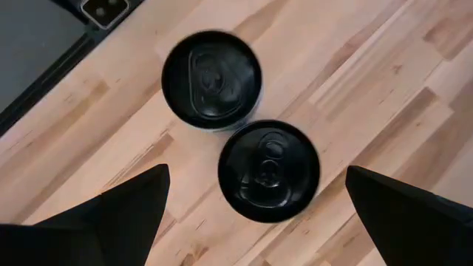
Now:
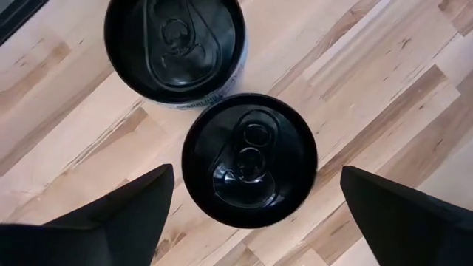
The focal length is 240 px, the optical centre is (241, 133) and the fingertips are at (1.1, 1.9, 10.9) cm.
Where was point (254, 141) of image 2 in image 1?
[272, 155]
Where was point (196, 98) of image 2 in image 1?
[227, 125]
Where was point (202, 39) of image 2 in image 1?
[231, 82]
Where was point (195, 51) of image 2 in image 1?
[226, 90]
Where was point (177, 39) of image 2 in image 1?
[212, 83]
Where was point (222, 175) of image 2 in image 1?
[248, 182]
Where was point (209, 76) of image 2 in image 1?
[236, 108]
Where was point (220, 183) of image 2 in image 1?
[246, 187]
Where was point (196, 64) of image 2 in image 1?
[227, 100]
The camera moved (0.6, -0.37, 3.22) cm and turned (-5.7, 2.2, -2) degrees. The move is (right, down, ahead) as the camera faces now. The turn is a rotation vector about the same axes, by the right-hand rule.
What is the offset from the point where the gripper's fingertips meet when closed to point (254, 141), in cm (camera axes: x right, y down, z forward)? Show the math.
Same point in image 1: (272, 155)
Lens distortion: small
With the camera's turn undone = (272, 155) rotated by (5.7, -2.2, 2) degrees = (262, 132)
Disparity in y = 132 − 141 = -9 px, too small to triangulate
Depth ≈ 9.8 cm
Right of the camera = (x − centre x) × depth ÷ focal length = (254 − 241) × 9.8 ÷ 240 = 0.5 cm
Down from the camera = (y − centre y) × depth ÷ focal length = (141 − 133) × 9.8 ÷ 240 = 0.3 cm
Offset = (right, down, depth) − fingertips = (0.5, 0.3, 9.8) − (1.1, 1.9, 10.9) = (-0.6, -1.6, -1.1) cm
Between the fingers? maybe
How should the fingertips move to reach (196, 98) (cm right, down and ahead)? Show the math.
Same point in image 1: (227, 125)
Lens distortion: small
With the camera's turn undone = (227, 125) rotated by (5.7, -2.2, 2) degrees = (218, 100)
Disparity in x = 218 − 196 = 22 px
Pixels from centre = 218 − 241 = -23 px
Depth = (focal length × move right − pixels from centre × move ahead) ÷ disparity = (240 × 0.6 − (-23) × 3.22) ÷ 22 = (144 − (-74.06)) ÷ 22 = 218.06 ÷ 22 = 9.9 cm
Right of the camera = (x − centre x) × depth ÷ focal length = (196 − 241) × 9.9 ÷ 240 = -1.9 cm
Down from the camera = (y − centre y) × depth ÷ focal length = (98 − 133) × 9.9 ÷ 240 = -1.4 cm
Offset = (right, down, depth) − fingertips = (-1.9, -1.4, 9.9) − (1.1, 1.9, 10.9) = (-3.0, -3.3, -1.0) cm
Between the fingers? no
